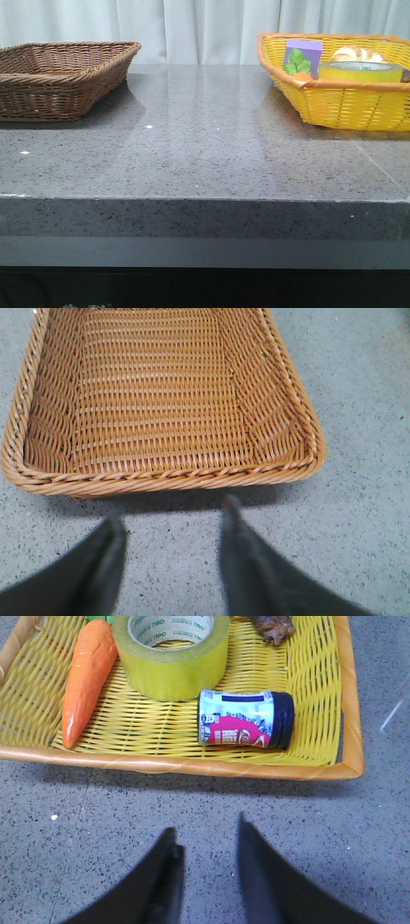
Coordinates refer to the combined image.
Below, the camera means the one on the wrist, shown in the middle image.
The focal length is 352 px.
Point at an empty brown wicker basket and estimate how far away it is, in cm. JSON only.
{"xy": [165, 474], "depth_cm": 24.9}
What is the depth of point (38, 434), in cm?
29.0
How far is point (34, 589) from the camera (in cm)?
7.3
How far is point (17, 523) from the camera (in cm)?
29.4
